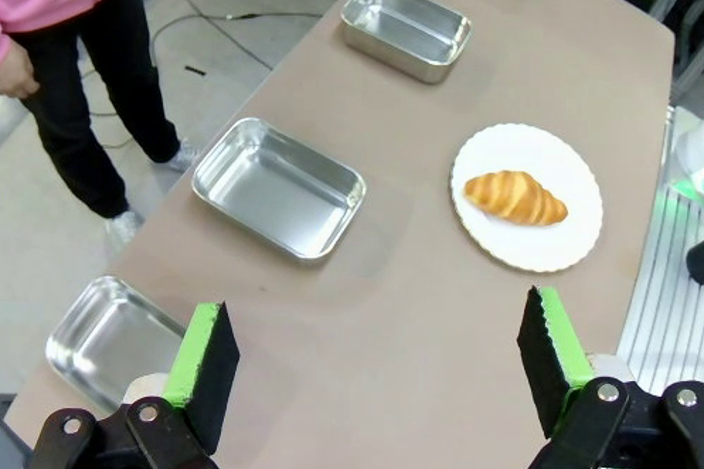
Ignoring how they appear in the image, which is smaller: the round white scalloped plate seen at column 531, row 150 or the bread? The bread.
In the camera view, which way is the round white scalloped plate seen at column 531, row 150 from the container seen at column 418, row 37: left or right? Right.
In this photo, which way must the round white scalloped plate seen at column 531, row 150 travel vertically to reach the container seen at column 418, row 37: up or down? Up.
Please state how far the bread seen at column 510, row 194 has to travel left/right, up/down and forward/back, in directions relative to the camera, to get to the round white scalloped plate seen at column 531, row 150. Report lengths in metres. 0.059 meters right, then 0.059 meters up, then 0.074 meters forward.
